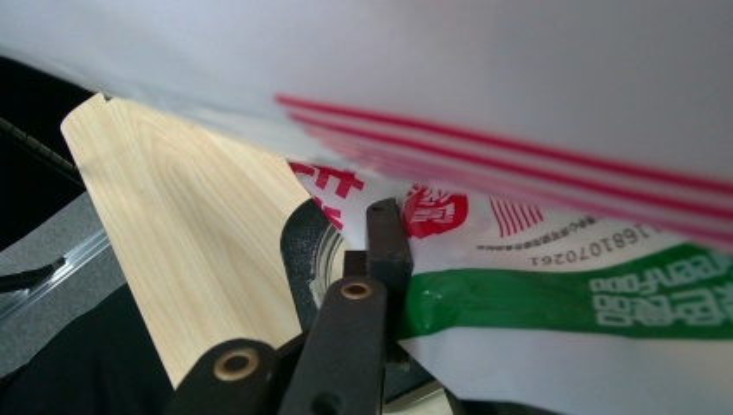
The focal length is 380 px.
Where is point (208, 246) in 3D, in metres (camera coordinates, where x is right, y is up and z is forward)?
(-0.105, -0.026, 0.250)

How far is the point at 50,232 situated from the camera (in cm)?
133.3

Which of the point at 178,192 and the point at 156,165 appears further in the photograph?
the point at 156,165

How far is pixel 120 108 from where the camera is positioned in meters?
0.387

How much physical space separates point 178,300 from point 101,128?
24.8 cm

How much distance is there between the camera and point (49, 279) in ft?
3.930

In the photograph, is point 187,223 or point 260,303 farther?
point 187,223

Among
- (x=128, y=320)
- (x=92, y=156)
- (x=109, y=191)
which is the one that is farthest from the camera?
(x=128, y=320)

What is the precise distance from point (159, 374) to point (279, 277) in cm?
21.4

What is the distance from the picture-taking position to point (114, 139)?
35.7cm

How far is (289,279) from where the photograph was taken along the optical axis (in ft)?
0.330

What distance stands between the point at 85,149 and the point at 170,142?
0.345 ft

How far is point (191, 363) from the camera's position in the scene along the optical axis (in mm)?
206

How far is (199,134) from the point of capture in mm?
322

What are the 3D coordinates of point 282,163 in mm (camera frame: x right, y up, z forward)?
(-61, 32, 274)

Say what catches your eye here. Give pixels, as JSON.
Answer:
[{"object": "bag", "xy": [560, 260]}]

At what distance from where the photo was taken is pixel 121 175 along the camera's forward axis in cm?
32.1

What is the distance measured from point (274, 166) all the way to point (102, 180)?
0.558 ft
